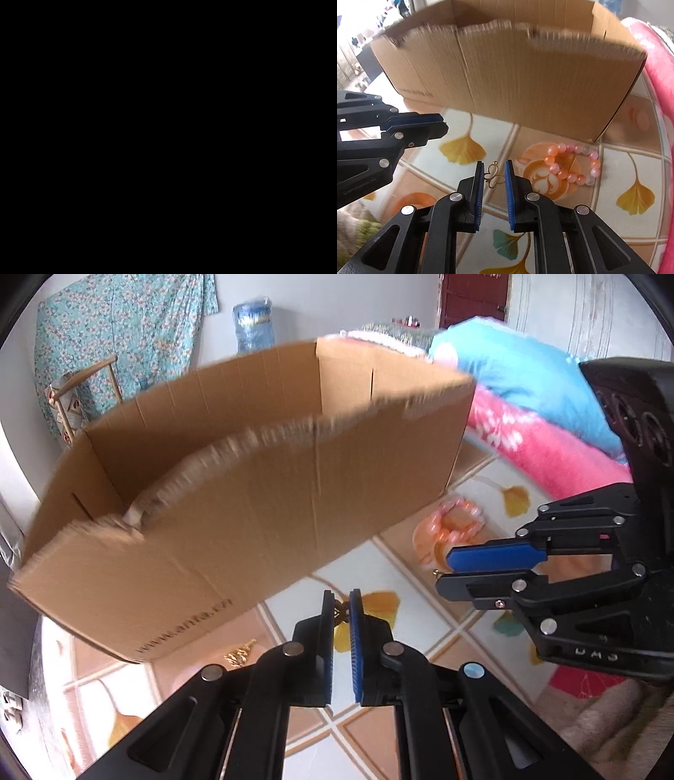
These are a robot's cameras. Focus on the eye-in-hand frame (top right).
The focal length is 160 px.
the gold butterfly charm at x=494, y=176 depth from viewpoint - 0.148 meters.
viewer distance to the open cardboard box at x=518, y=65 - 0.110 meters.
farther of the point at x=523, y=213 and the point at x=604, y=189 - The point at x=604, y=189.
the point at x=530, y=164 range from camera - 0.152 meters.
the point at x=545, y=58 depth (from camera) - 0.097 meters.
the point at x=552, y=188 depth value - 0.138 meters.
